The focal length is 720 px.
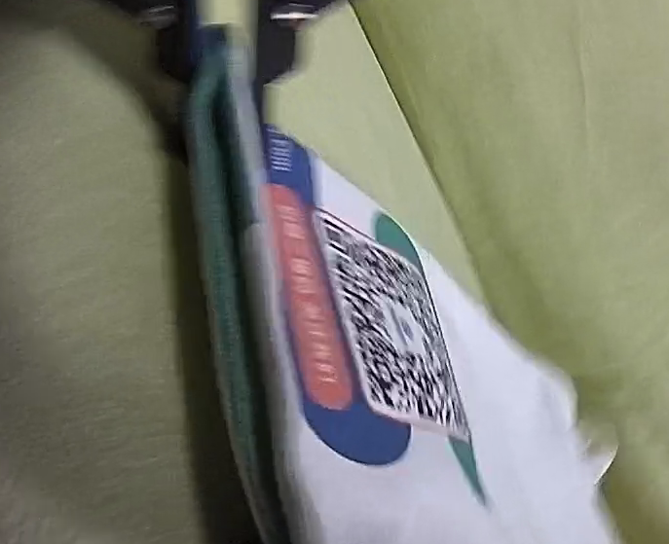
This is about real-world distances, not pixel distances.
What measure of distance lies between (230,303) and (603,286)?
1.781ft

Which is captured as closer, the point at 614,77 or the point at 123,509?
the point at 123,509

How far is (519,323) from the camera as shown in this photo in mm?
652

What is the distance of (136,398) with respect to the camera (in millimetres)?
155

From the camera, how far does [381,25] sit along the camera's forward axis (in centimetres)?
74.9

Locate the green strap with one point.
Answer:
(234, 311)

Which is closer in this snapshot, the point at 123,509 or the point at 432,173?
the point at 123,509

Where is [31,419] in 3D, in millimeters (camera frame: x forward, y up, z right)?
(145, -30, -65)

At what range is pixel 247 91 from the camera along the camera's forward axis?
160 millimetres

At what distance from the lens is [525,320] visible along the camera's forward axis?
25.57 inches

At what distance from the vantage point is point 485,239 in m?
0.672

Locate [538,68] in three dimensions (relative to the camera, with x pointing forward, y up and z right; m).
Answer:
(0.679, 0.205, 0.200)

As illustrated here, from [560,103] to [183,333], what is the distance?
587 mm

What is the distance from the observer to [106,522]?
0.141 meters

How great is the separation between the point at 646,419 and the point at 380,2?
50.3 cm

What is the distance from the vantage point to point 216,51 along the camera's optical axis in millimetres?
162

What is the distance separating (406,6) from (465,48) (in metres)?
0.086
